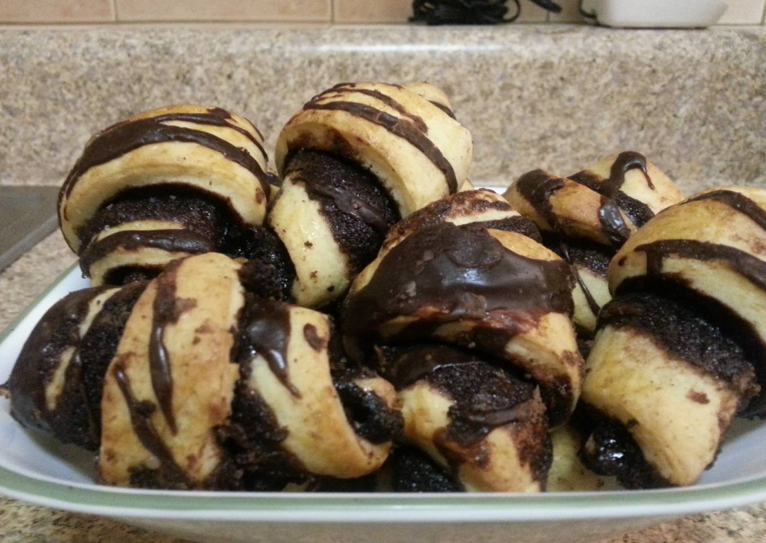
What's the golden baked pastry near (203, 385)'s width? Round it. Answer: It measures about 5 cm.
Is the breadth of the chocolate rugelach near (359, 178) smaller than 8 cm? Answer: Yes
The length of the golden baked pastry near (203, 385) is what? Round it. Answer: Maybe 8 cm.
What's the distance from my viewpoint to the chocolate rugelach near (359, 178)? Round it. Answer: 26 cm, roughly.
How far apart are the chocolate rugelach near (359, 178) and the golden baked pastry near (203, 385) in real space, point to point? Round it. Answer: The distance is about 8 cm.
